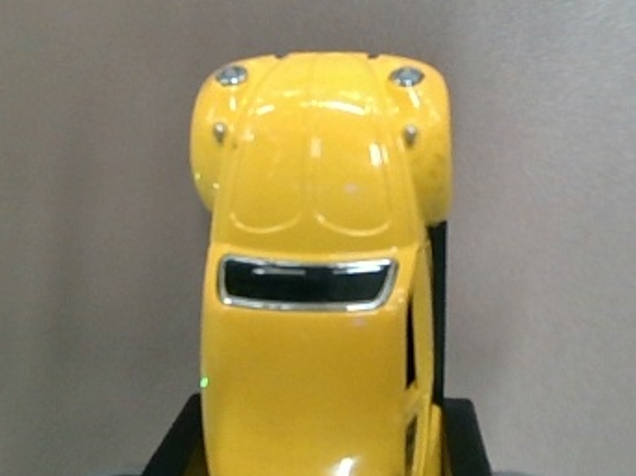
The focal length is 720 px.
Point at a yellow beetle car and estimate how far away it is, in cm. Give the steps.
Position in the image: (321, 150)
Edges: (203, 318), (440, 318)
Size in the image = 440 - 203 = 237 px
Actual size: about 4.1 cm
Distance from the camera = focal length * actual size / size in the image = 720 * 4.1 / 237 = 12.5 cm
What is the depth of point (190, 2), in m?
0.199
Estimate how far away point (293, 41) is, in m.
0.198
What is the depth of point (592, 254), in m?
0.201
